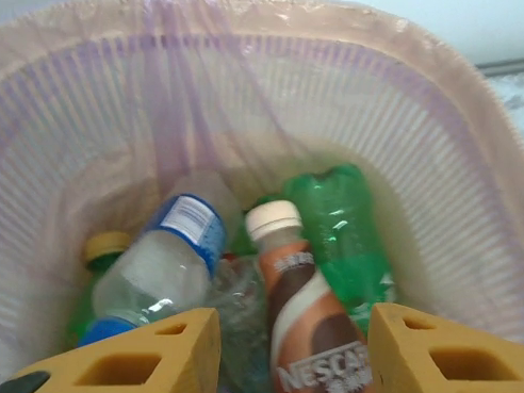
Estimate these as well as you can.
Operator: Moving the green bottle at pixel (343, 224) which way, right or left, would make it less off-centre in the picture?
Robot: left
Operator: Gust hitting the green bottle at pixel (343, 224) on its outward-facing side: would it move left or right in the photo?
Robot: left
